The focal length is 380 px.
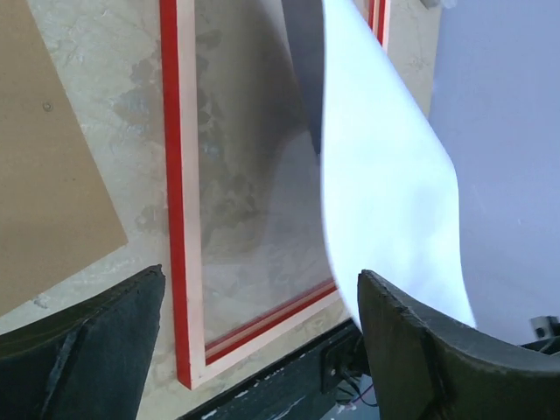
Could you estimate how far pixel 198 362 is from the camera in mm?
321

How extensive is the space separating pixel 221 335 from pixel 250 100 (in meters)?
0.23

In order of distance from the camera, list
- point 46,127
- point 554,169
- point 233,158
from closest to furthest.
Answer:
point 46,127
point 233,158
point 554,169

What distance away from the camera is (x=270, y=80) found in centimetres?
36.5

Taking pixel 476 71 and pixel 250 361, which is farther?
pixel 476 71

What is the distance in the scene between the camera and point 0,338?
0.08 metres

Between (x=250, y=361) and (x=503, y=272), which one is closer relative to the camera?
(x=250, y=361)

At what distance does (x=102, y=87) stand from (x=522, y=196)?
72.4cm

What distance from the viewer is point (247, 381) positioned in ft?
1.34

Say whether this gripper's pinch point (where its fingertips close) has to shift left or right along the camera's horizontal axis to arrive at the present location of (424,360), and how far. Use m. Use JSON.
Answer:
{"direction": "right", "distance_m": 0.039}

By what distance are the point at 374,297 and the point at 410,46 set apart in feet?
1.94

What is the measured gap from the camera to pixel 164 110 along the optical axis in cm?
28.0

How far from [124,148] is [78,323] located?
198 mm

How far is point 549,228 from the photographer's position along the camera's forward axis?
66.8cm

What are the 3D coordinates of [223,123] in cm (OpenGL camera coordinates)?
(-4.9, 7.5, -32.7)

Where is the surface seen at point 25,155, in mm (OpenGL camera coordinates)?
(-146, 31, -214)

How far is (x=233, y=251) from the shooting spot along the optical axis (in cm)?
35.9

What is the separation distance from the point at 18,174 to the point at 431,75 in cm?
68.6

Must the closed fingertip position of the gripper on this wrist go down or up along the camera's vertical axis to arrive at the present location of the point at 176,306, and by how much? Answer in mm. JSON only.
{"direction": "down", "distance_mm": 54}

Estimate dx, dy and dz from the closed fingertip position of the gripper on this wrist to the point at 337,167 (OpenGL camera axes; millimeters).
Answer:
(42, 51, -79)

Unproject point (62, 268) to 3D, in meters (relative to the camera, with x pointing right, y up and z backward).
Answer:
(-0.140, -0.037, -0.240)

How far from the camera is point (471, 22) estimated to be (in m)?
0.72

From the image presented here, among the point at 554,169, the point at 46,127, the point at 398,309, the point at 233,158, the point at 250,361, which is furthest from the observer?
the point at 554,169

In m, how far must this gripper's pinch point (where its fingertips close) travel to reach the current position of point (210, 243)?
0.20

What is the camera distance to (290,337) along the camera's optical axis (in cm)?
45.9

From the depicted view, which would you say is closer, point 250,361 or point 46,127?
point 46,127

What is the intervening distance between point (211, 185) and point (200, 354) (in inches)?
5.79
